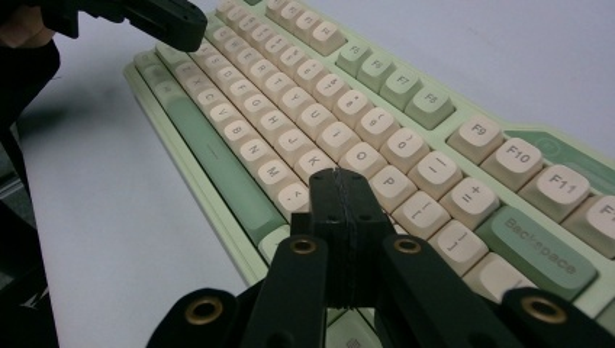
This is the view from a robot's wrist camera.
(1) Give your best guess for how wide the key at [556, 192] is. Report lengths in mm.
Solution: Around 19 mm, I'd say.
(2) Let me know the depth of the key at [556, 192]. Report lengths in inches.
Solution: 4.8 in.
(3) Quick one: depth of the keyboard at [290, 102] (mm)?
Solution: I'd say 182 mm.
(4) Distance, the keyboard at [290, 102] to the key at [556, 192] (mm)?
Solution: About 132 mm.
